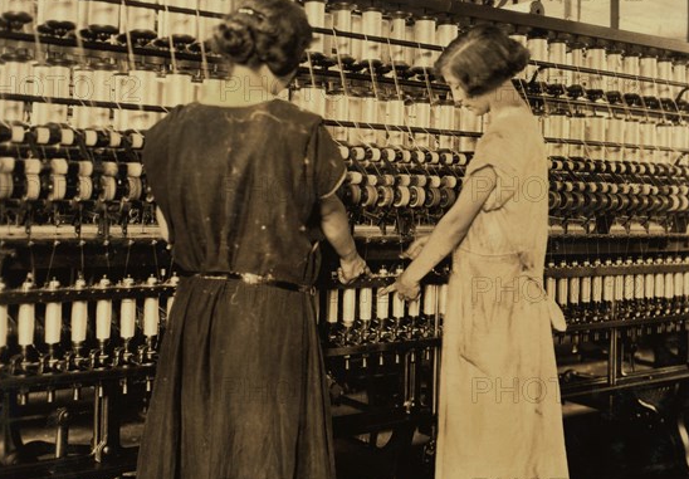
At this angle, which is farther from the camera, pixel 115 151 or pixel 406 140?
pixel 406 140

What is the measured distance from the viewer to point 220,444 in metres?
2.15

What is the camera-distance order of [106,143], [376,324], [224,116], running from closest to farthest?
[224,116] < [106,143] < [376,324]

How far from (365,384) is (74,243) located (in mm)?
2772

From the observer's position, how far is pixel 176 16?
3.19 m

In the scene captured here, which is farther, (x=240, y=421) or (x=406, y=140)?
(x=406, y=140)

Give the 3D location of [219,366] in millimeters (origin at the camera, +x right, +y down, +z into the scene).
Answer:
(-322, 327, 2175)

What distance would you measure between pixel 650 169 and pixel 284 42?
2.90 metres

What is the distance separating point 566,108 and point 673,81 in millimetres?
823

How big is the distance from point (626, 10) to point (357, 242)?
7.12 metres

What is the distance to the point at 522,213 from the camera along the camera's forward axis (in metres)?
2.61

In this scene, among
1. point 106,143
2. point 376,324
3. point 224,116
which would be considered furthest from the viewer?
point 376,324

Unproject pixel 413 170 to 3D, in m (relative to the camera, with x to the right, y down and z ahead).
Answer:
(0.29, -0.30, 3.60)

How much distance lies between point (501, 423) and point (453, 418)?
0.15 meters

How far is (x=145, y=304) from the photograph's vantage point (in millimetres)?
2911

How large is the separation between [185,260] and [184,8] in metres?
1.33

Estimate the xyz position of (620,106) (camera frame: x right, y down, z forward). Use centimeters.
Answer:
(152, -73, 465)

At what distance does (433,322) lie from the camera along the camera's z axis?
3.61 metres

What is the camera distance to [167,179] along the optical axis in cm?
217

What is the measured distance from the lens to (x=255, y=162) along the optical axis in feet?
6.88

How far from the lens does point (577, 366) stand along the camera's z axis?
687 centimetres

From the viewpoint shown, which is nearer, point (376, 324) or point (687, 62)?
point (376, 324)

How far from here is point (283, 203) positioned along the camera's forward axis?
7.02 ft
